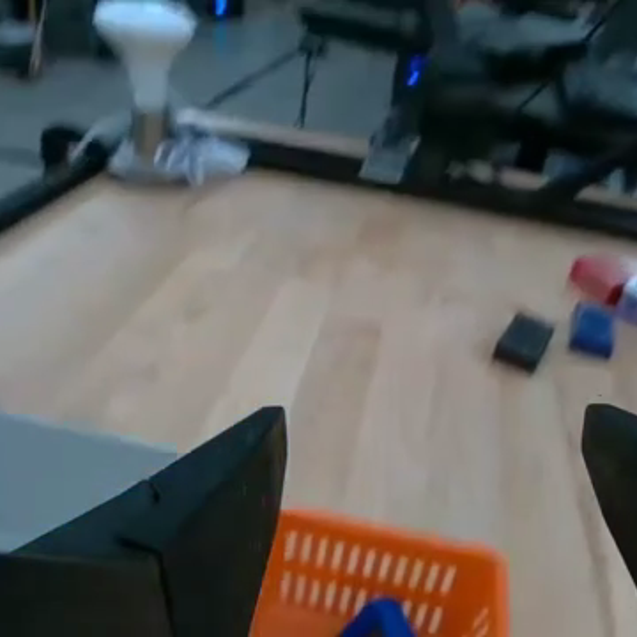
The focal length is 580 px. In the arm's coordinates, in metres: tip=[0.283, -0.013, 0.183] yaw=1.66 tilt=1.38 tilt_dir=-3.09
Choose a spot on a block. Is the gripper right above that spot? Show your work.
Block: pixel (526, 337)
Where the gripper would land: below the image
Gap right in the image ≈ 0.133 m
Gap up in the image ≈ 0.302 m
Image right, in the arm's axes = (cos(yaw), sin(yaw)) = (cos(1.66), sin(1.66)) = (-0.089, 0.996)
Image up, in the arm's axes = (-sin(yaw), cos(yaw)) = (-0.996, -0.089)
Move = gap right × image right + gap up × image up = 0.133 × (-0.089, 0.996) + 0.302 × (-0.996, -0.089) = (-0.313, 0.106) m
New position = tip + move = (0.283, -0.013) + (-0.313, 0.106) = (-0.030, 0.093) m
Length of the move = √((-0.313)² + 0.106²) = 0.330 m
Lined up (within 0.02 m)? 0.330 ≥ 0.02, so no
